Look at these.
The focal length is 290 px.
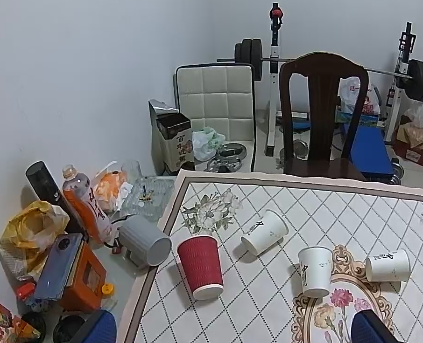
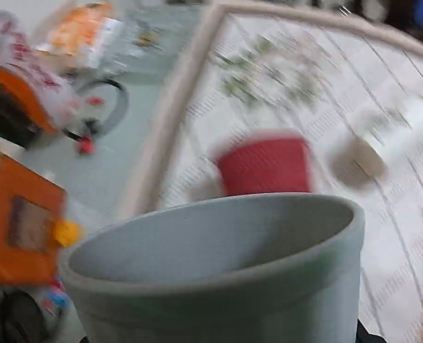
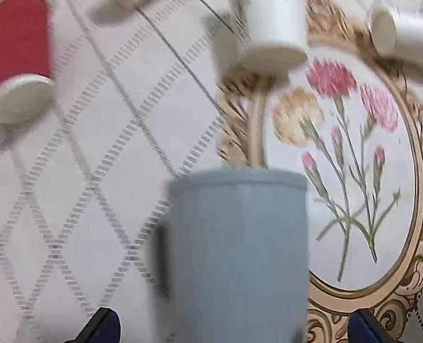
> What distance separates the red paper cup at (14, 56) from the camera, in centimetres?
20.1 cm.
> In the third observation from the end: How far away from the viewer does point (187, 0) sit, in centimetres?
156.8 cm.
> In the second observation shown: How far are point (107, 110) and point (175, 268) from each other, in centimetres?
30.1 cm.
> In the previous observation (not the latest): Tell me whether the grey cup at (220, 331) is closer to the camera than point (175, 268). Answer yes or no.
Yes.
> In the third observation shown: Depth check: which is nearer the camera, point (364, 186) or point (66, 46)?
Point (364, 186).
